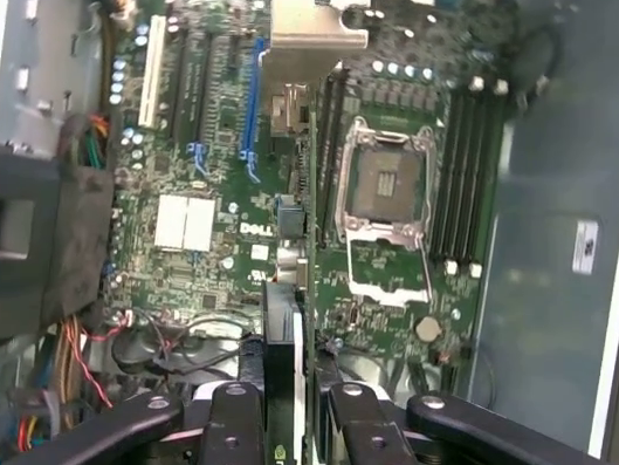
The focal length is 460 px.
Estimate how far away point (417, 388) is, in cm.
39.5
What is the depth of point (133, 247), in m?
0.37
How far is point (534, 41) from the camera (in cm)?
34.6
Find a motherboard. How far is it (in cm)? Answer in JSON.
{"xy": [214, 210], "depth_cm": 37.2}
